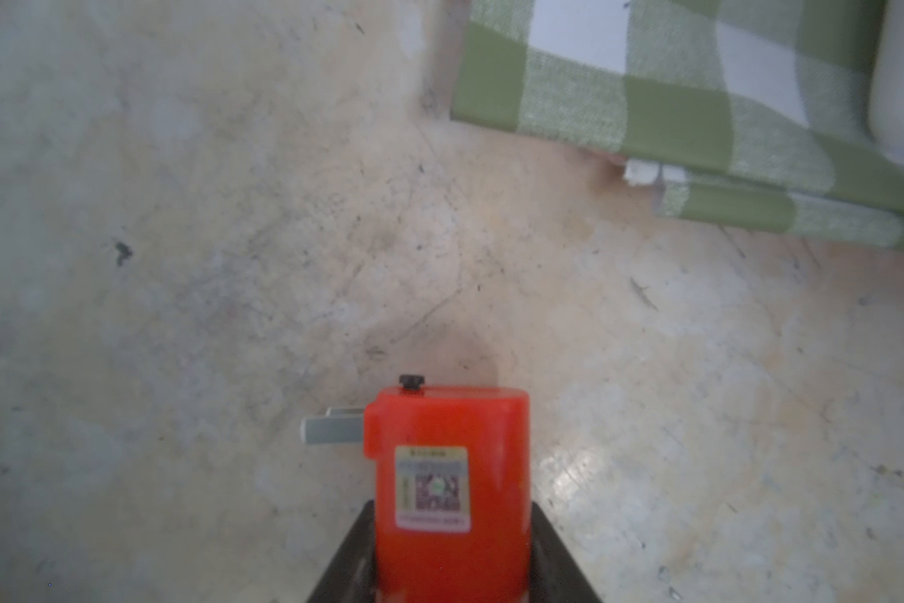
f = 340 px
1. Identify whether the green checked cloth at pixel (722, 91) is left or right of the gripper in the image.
Right
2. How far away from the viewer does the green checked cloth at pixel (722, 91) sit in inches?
Approximately 3.9 inches
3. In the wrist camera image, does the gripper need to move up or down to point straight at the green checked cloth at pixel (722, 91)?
Up
